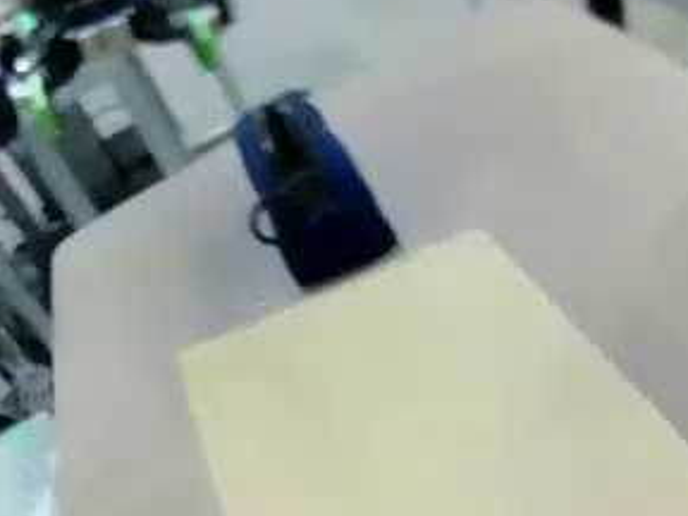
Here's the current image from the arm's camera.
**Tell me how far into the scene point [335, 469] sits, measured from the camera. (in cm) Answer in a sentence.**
That's 36.1cm.

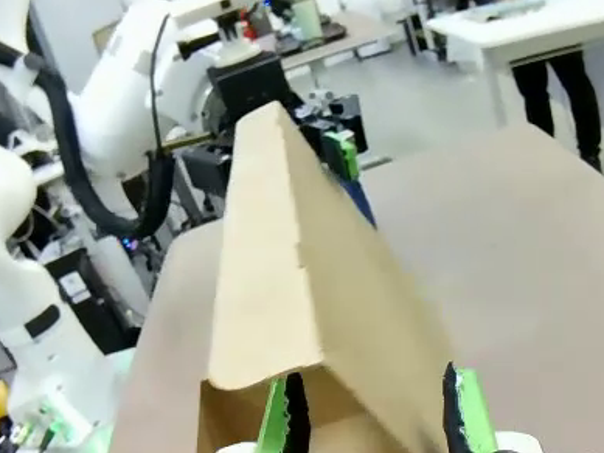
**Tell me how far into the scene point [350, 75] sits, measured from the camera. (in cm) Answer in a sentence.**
That's 513.6cm.

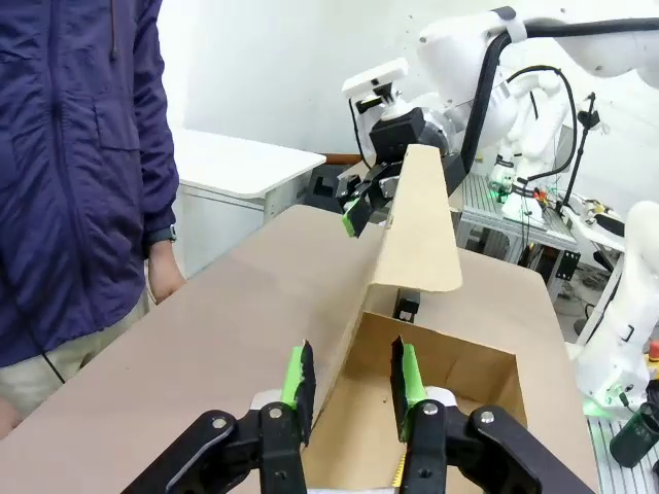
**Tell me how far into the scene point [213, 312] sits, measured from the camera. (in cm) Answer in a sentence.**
That's 48.1cm.

